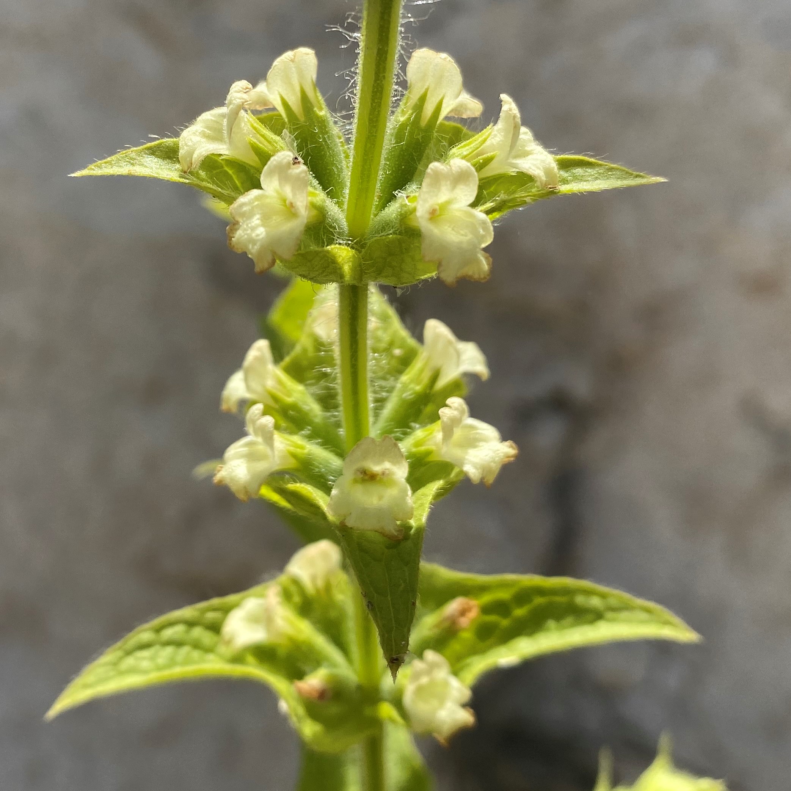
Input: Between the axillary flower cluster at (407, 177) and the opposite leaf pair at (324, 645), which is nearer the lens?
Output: axillary flower cluster
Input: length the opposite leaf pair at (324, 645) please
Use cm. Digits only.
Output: 7.0
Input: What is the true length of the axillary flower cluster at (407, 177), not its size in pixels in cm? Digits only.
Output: 3.3
